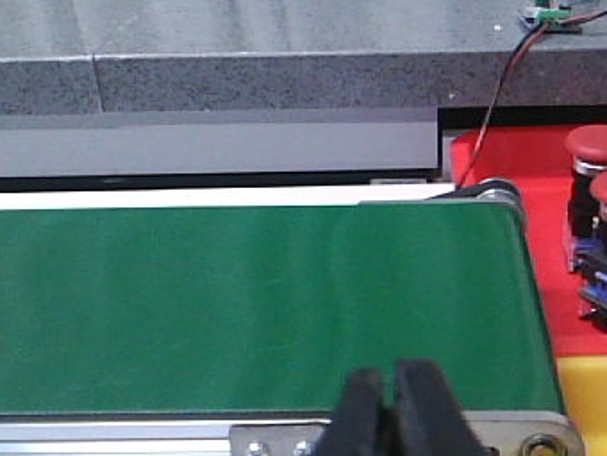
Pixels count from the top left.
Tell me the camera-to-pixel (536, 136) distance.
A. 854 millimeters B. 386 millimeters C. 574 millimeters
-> C
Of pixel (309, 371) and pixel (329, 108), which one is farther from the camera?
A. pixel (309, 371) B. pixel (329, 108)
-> B
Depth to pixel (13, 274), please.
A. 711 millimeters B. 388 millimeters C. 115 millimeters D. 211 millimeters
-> B
